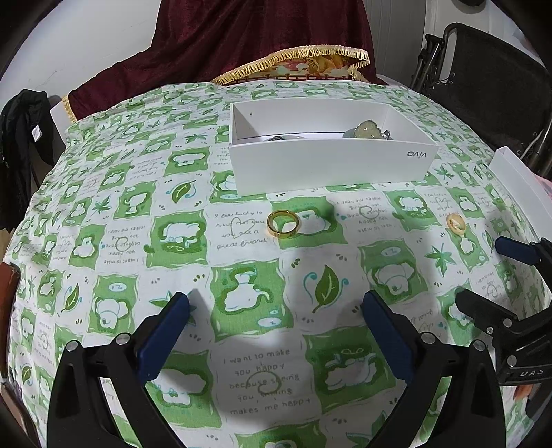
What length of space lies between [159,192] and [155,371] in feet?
0.476

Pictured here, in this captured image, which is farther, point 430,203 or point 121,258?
point 430,203

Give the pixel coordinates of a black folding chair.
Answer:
(483, 76)

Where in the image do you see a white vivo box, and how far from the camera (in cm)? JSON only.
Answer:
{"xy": [328, 165], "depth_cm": 14.9}

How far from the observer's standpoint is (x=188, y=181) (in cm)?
17.0

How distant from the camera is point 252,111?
19.0 centimetres

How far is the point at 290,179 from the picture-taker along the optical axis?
15.4 centimetres

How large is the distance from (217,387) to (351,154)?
0.562 ft

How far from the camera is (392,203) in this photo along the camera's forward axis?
15.6cm

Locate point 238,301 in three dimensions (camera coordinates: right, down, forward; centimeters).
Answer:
(-2.1, 3.7, 11.2)

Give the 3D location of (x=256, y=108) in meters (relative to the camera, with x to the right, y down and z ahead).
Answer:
(-0.020, -0.129, 0.188)

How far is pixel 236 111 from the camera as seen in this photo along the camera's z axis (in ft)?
0.611

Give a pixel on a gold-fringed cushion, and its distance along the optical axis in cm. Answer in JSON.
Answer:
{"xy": [304, 65], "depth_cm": 36.7}

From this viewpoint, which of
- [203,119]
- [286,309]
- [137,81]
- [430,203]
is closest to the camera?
[286,309]

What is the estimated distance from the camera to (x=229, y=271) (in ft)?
0.403

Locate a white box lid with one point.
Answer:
(518, 183)

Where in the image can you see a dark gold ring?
(284,223)

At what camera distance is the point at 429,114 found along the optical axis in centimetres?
30.4

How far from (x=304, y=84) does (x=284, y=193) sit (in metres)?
0.315

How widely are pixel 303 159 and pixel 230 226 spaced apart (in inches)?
2.72

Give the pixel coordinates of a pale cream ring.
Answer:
(455, 223)

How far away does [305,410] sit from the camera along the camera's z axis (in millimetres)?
76

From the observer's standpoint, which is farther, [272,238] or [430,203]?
[430,203]
